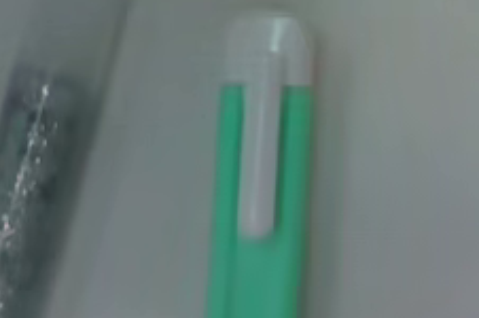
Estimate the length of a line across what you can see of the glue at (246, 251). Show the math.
Physical size ~ 1.5 cm
Endpoints: (213, 249), (304, 255)
Size in the image = sqrt((304 - 213)**2 + (255 - 249)**2) = 91 px
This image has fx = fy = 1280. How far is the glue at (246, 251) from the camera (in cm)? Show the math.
Distance from the camera = focal length * physical size / size in the image = 1280 * 1.5 / 91 = 21.1 cm
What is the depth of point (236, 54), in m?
0.219
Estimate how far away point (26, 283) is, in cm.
21.7
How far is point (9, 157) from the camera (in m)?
0.217
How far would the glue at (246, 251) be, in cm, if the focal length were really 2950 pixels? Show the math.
Distance from the camera = focal length * physical size / size in the image = 2950 * 1.5 / 91 = 48.6 cm
